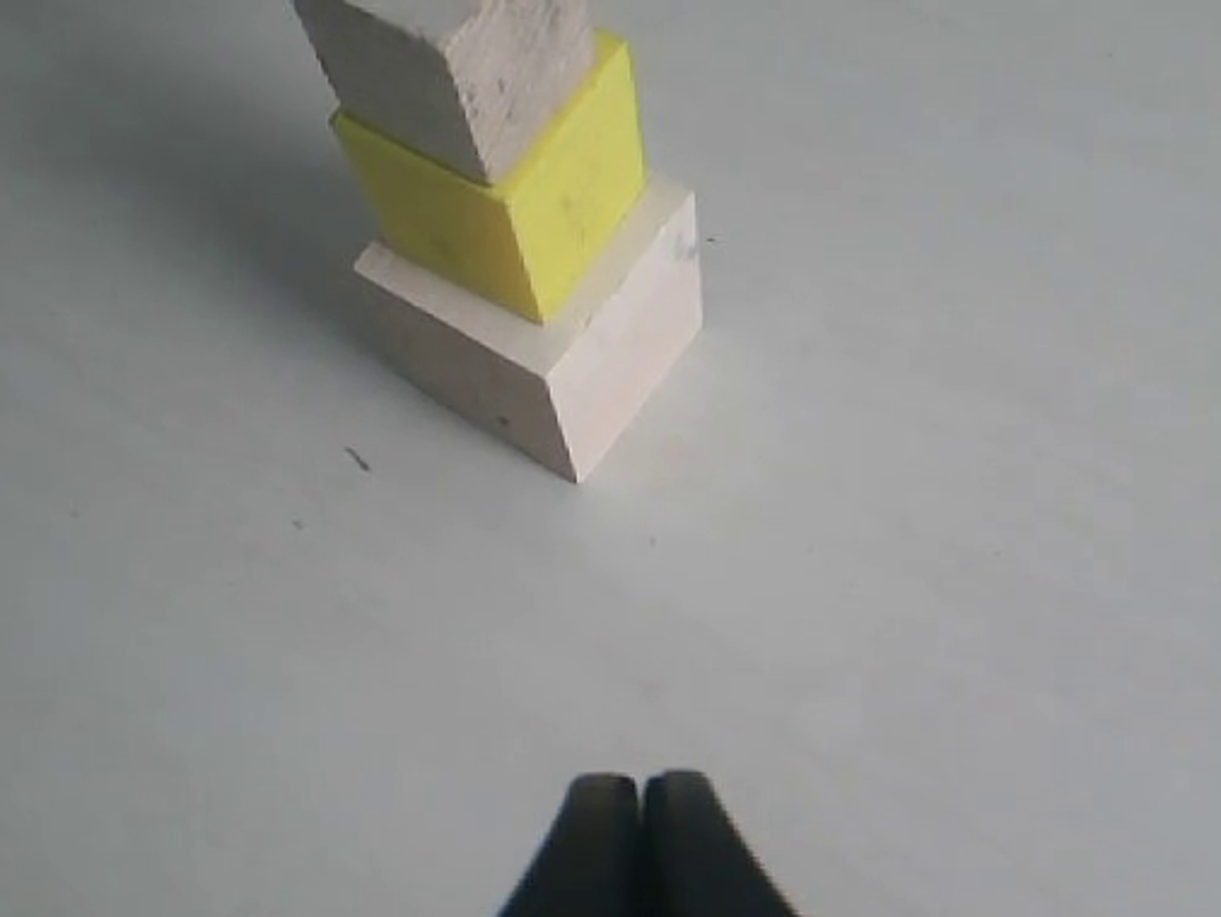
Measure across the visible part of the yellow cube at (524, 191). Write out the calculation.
True size ~ 8.2 cm
Edges: (383, 234), (642, 157)
Size in pixels = sqrt((642 - 383)**2 + (234 - 157)**2) = 270 px
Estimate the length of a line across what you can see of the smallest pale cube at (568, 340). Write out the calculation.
True size ~ 11.0 cm
Edges: (408, 378), (701, 310)
Size in pixels = sqrt((701 - 408)**2 + (378 - 310)**2) = 301 px
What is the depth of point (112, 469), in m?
0.450
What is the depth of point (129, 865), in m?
0.392
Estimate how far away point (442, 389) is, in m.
0.431
